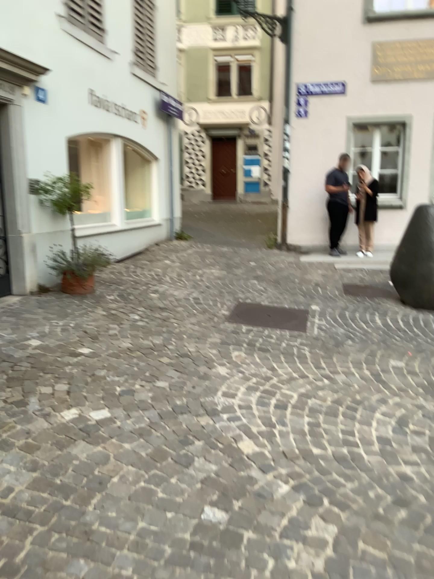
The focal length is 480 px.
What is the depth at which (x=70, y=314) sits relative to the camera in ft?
15.5

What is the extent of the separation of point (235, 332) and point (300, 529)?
103 inches

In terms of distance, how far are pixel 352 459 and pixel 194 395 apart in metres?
1.07

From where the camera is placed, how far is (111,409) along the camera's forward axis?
2.85 metres

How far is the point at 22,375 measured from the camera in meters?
3.21

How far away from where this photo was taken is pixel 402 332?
16.1 ft

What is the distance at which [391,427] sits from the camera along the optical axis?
9.92ft

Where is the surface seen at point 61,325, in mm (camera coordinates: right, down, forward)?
(-1426, 344, 4340)

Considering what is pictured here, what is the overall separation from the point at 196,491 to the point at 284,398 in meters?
1.20

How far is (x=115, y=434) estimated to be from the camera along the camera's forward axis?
2586 mm

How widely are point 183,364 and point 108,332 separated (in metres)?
0.93

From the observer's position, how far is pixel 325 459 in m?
2.58

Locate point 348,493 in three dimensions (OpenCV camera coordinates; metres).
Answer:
(0.63, 1.00, 2.32)

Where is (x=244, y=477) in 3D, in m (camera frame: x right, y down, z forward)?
(0.13, 0.93, 2.34)

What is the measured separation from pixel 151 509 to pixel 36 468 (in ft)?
2.01

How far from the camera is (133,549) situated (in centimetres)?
183

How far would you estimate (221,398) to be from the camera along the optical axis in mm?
3158

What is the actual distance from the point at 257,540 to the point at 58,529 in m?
0.80
